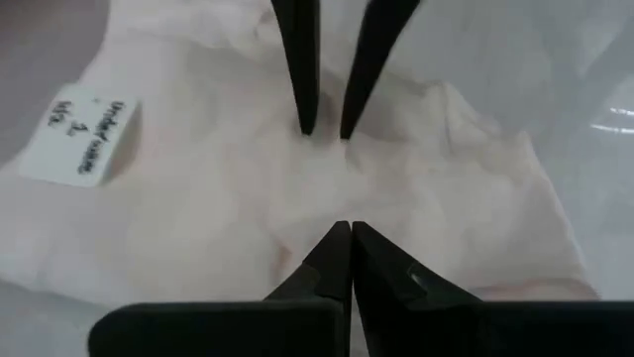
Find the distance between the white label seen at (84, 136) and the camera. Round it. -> The camera is 13 cm from the white label seen at (84, 136).
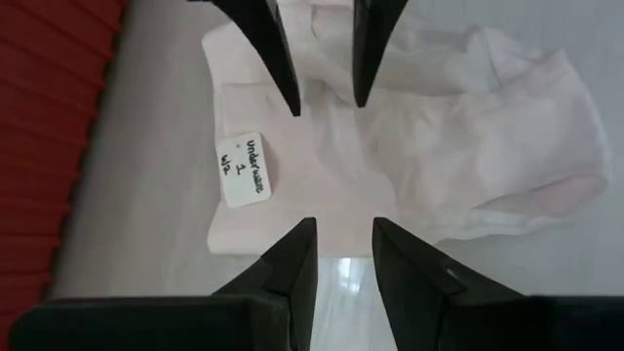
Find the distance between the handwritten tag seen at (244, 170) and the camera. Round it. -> The camera is 21 cm from the handwritten tag seen at (244, 170).
